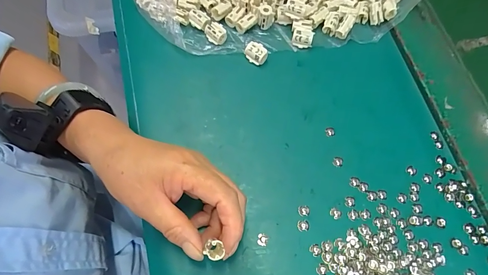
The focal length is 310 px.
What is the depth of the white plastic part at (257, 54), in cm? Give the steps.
Edges: (245, 47), (267, 58)
Real size ≈ 2.6 cm
Size in pixels = sqrt((267 - 245)^2 + (58 - 47)^2) = 25 px
Distance from the camera = focal length * real size / size in pixels = 310 * 2.6 / 25 = 32.2 cm
